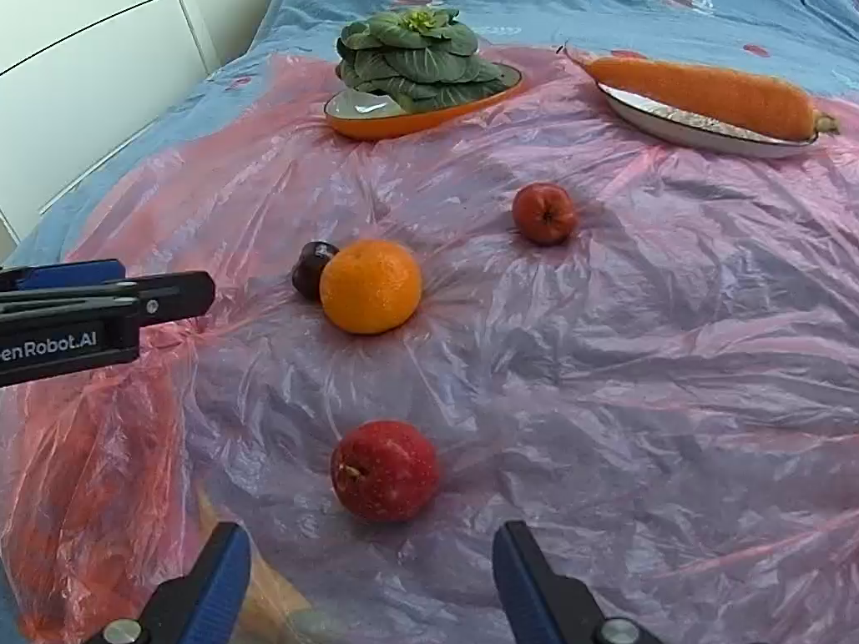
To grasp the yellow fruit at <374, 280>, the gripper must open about 1.8 in.
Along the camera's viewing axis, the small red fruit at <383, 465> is 6.2 in out.
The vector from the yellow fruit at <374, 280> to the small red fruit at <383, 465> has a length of 3.5 in.
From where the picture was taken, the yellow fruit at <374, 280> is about 8.4 in away.
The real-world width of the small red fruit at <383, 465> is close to 1.3 in.
